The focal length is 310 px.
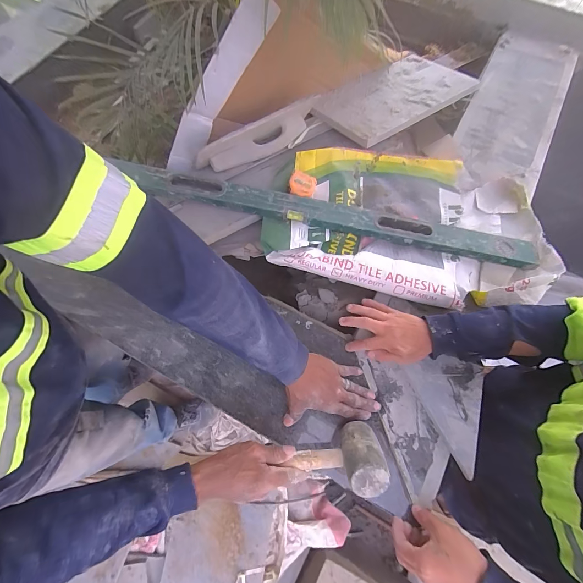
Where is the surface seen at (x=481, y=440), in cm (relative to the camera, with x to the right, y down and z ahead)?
(31.2, 24.4, 50.1)

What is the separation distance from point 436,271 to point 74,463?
732 mm

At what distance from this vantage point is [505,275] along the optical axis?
0.61 metres

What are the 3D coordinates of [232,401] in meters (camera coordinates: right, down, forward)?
(-0.106, 0.197, 0.545)

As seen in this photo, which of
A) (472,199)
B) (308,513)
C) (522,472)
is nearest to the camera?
(522,472)

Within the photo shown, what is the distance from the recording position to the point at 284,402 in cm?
54.8

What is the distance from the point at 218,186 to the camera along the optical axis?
656 mm

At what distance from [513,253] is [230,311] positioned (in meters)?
0.57

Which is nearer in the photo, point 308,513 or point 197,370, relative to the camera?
point 197,370

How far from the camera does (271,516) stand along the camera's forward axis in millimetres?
1141

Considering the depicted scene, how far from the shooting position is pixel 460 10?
0.93 m

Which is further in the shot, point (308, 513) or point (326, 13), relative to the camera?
point (308, 513)

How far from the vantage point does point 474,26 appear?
0.95m

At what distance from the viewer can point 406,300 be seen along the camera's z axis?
0.60 meters

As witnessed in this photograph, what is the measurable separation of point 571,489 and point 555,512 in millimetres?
36

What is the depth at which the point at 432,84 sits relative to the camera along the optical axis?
2.666 feet

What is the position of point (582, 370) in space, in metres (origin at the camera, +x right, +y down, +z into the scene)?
(0.435, 0.119, 0.457)

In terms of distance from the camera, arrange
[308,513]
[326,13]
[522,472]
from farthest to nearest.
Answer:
[308,513] → [326,13] → [522,472]

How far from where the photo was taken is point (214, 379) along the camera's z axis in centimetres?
56.0

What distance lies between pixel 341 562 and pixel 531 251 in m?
1.43

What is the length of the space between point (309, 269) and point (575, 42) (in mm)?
1040

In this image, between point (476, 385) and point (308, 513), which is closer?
point (476, 385)

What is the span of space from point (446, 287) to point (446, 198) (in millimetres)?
225
